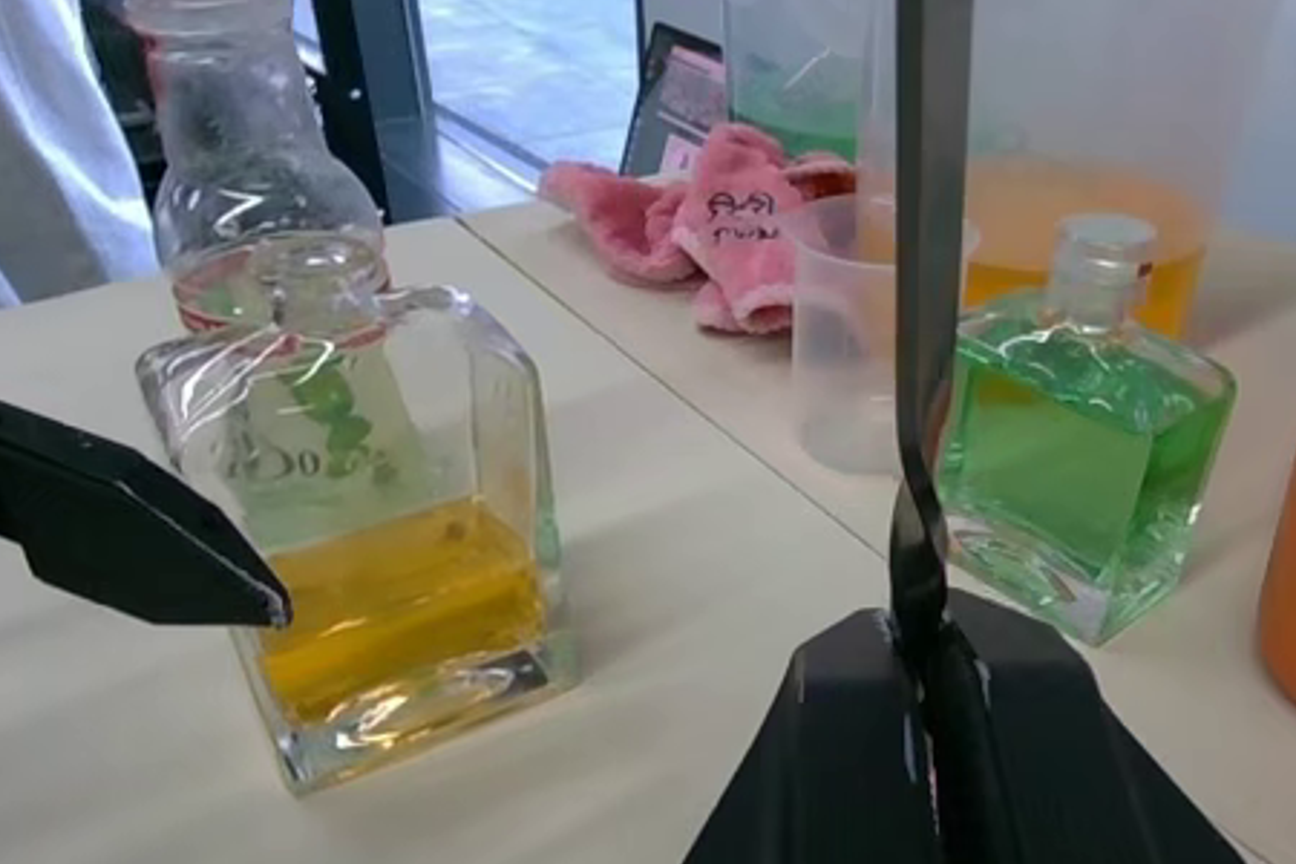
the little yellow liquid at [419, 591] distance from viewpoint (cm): 30
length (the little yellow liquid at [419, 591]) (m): 0.07
